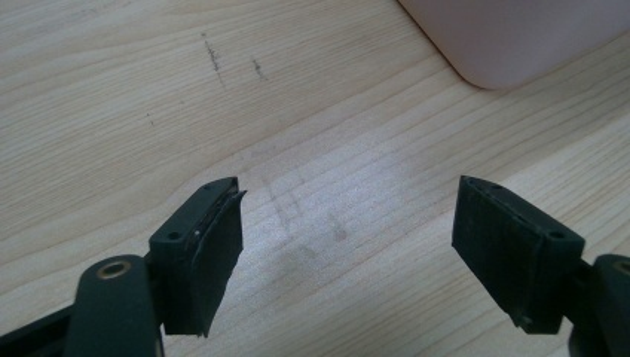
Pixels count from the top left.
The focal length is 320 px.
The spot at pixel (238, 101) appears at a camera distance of 171 mm.
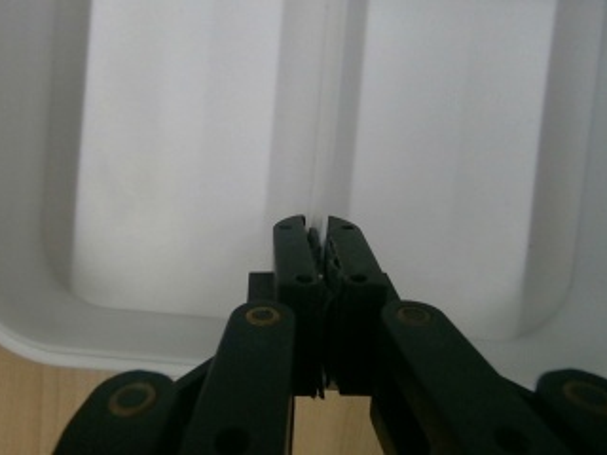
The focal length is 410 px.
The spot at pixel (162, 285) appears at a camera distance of 193 mm.
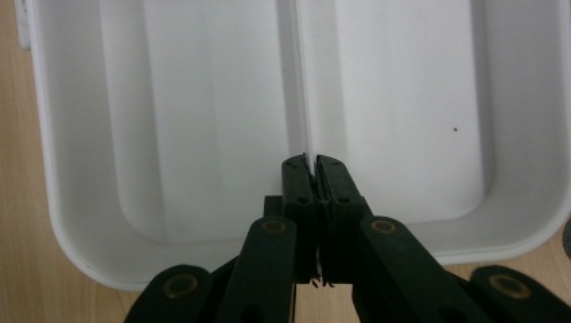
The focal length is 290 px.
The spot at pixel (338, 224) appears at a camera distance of 77 mm.
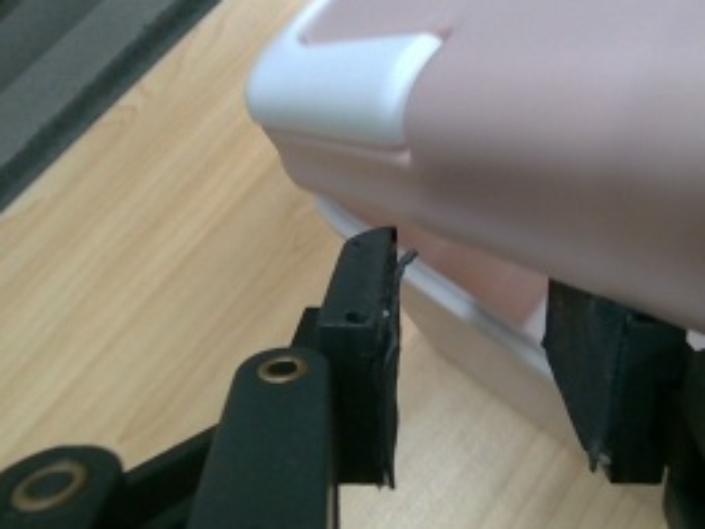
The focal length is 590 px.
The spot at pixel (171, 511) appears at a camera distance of 69 mm.
